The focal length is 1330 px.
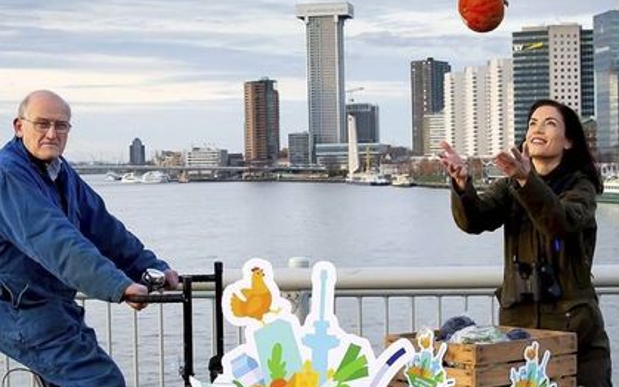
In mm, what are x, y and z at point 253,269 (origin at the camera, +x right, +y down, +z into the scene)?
(-183, 249, 4337)

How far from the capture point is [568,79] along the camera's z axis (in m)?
18.9

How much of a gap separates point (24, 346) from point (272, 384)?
2.88 feet

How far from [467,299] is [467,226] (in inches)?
78.1

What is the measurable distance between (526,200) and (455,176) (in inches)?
12.2

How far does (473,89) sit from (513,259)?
46.6 meters

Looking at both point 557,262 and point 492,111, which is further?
point 492,111

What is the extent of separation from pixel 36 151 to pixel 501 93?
29.3 metres

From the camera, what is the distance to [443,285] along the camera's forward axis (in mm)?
6304

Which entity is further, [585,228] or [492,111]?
[492,111]

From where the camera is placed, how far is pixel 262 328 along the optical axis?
4.24m

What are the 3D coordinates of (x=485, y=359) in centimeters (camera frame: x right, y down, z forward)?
(56, 53, 421)

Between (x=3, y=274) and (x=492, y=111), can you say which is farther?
(x=492, y=111)

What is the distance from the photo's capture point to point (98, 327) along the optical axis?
1972cm

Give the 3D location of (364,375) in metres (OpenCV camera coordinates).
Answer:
(0.17, 0.58, 4.21)

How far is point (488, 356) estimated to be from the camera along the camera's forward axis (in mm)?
4218

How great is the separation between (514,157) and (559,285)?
0.59m

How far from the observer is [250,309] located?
4243 mm

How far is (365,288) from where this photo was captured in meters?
6.31

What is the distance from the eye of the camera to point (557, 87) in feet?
50.5

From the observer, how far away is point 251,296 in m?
4.25
